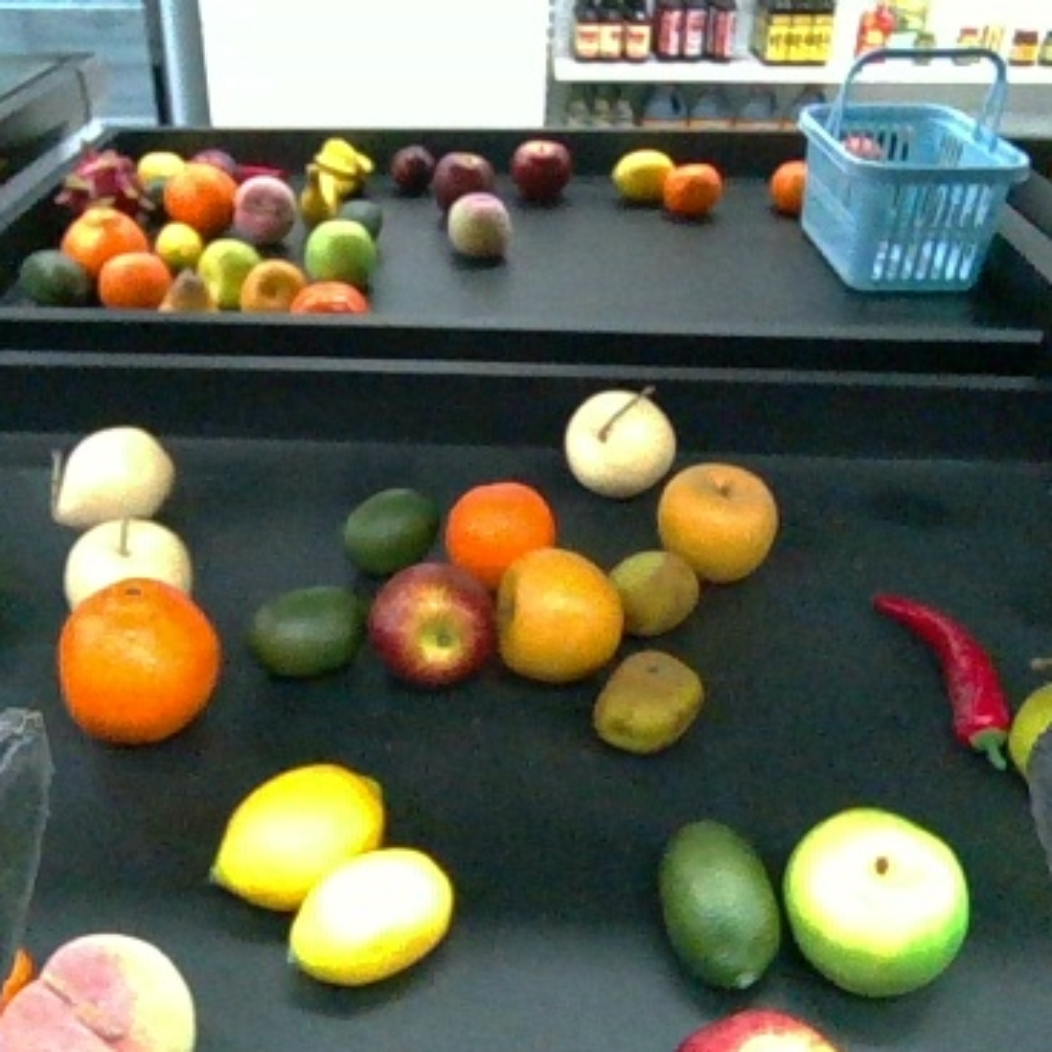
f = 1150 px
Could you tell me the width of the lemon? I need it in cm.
6.1 centimetres
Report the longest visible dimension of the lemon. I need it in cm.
9.3 centimetres
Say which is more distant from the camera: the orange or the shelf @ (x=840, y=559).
The shelf
